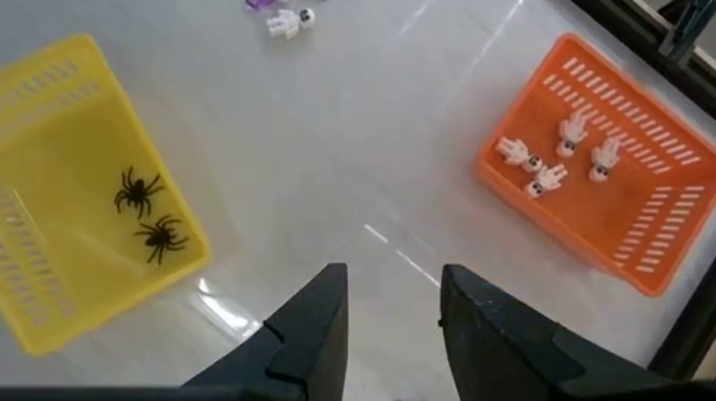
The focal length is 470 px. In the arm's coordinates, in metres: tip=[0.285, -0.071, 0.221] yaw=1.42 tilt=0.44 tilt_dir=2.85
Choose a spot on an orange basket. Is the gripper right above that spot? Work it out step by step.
Orange basket: at (627, 220)
Where the gripper would land: (354, 264)
Offset right in the picture ≈ 0.210 m
Offset up in the picture ≈ 0.032 m
Picture right, in the arm's axes = (cos(yaw), sin(yaw)) = (cos(1.42), sin(1.42)) = (0.150, 0.989)
Picture up, in the arm's axes = (-sin(yaw), cos(yaw)) = (-0.989, 0.150)
Move = offset right × picture right + offset up × picture up = 0.210 × (0.150, 0.989) + 0.032 × (-0.989, 0.150) = (0.000, 0.212) m
New position = tip + move = (0.285, -0.071) + (0.000, 0.212) = (0.285, 0.141) m
Distance to move = √(0.000² + 0.212²) = 0.212 m
Lined up (within 0.02 m)? 0.212 ≥ 0.02, so no
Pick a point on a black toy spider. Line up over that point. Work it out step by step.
Black toy spider: at (136, 193)
Where the gripper would land: (354, 264)
Offset right in the picture ≈ -0.147 m
Offset up in the picture ≈ 0.047 m
Picture right, in the arm's axes = (cos(yaw), sin(yaw)) = (cos(1.42), sin(1.42)) = (0.150, 0.989)
Picture up, in the arm's axes = (-sin(yaw), cos(yaw)) = (-0.989, 0.150)
Move = offset right × picture right + offset up × picture up = -0.147 × (0.150, 0.989) + 0.047 × (-0.989, 0.150) = (-0.069, -0.138) m
New position = tip + move = (0.285, -0.071) + (-0.069, -0.138) = (0.216, -0.209) m
Distance to move = √((-0.069)² + (-0.138)²) = 0.154 m
Lined up already (within 0.02 m)? 0.154 ≥ 0.02, so no
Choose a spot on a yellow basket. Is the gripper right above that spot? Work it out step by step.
Yellow basket: at (22, 170)
Where the gripper would land: (354, 264)
Offset right in the picture ≈ -0.220 m
Offset up in the picture ≈ 0.062 m
Picture right, in the arm's axes = (cos(yaw), sin(yaw)) = (cos(1.42), sin(1.42)) = (0.150, 0.989)
Picture up, in the arm's axes = (-sin(yaw), cos(yaw)) = (-0.989, 0.150)
Move = offset right × picture right + offset up × picture up = -0.220 × (0.150, 0.989) + 0.062 × (-0.989, 0.150) = (-0.094, -0.208) m
New position = tip + move = (0.285, -0.071) + (-0.094, -0.208) = (0.191, -0.279) m
Distance to move = √((-0.094)² + (-0.208)²) = 0.228 m
Lined up (within 0.02 m)? 0.228 ≥ 0.02, so no
